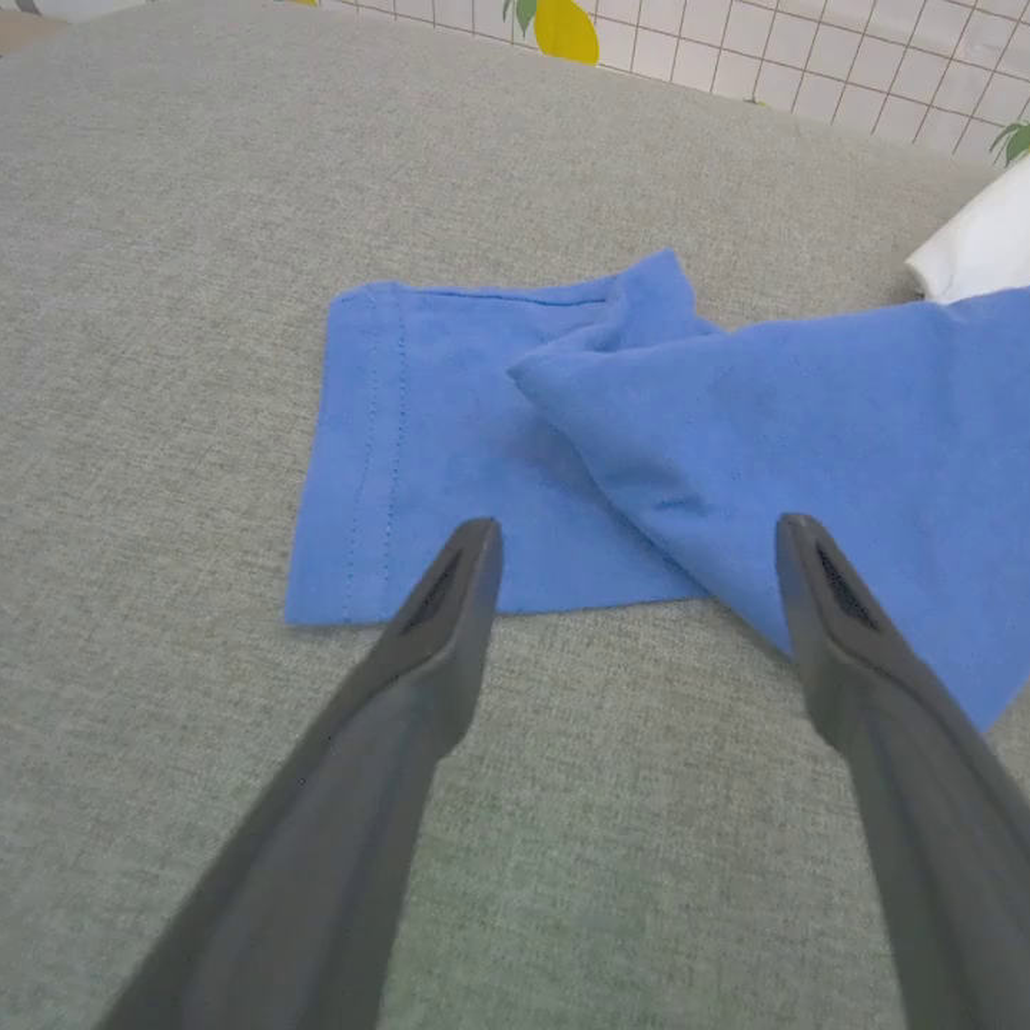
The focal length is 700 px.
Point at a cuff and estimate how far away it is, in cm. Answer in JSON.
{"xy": [356, 444], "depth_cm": 17.2}
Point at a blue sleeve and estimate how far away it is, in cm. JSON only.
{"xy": [847, 415], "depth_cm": 17.4}
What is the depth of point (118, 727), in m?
0.131
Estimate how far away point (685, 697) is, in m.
0.147
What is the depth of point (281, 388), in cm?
18.4
